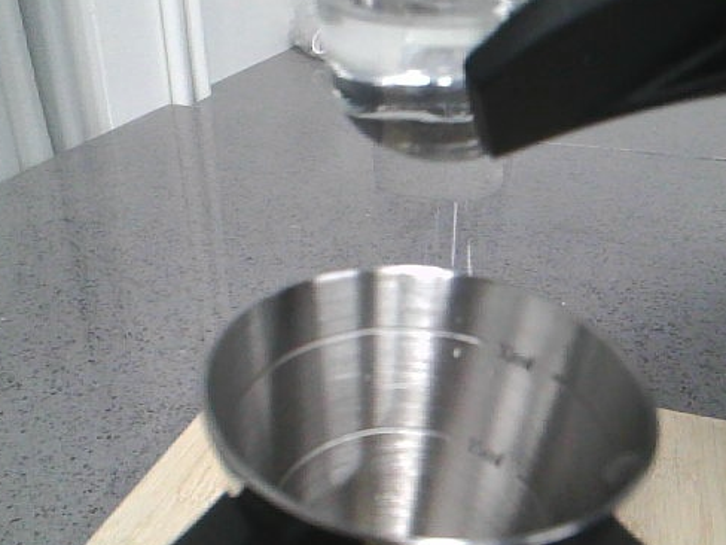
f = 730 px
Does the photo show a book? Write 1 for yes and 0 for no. 0
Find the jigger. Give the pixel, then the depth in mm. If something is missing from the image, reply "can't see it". [427, 401], 101 mm
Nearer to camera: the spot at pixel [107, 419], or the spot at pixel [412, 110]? the spot at pixel [412, 110]
